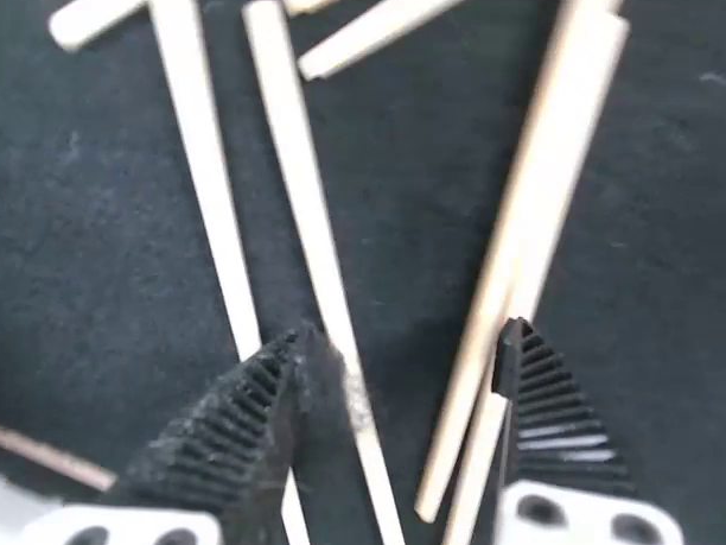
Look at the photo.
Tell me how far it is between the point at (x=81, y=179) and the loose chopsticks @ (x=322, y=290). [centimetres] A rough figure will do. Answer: distance from the point at (x=81, y=179) to the loose chopsticks @ (x=322, y=290) is roughly 6 centimetres
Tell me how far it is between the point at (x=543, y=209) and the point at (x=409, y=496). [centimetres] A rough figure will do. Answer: distance from the point at (x=543, y=209) to the point at (x=409, y=496) is roughly 9 centimetres
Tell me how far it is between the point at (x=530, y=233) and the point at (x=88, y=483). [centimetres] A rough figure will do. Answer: distance from the point at (x=530, y=233) to the point at (x=88, y=483) is roughly 13 centimetres
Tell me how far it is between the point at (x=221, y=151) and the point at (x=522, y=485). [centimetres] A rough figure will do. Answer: distance from the point at (x=221, y=151) to the point at (x=522, y=485) is roughly 8 centimetres
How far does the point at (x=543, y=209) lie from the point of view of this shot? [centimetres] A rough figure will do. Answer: The image puts the point at (x=543, y=209) at a depth of 12 centimetres.
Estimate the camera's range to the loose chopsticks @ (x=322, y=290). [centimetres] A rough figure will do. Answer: The estimated depth of the loose chopsticks @ (x=322, y=290) from the camera is 13 centimetres.
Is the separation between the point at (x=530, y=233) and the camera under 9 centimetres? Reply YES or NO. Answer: NO.
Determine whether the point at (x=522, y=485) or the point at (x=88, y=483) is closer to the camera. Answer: Of the point at (x=522, y=485) and the point at (x=88, y=483), the one in front from the camera's view is the point at (x=522, y=485).
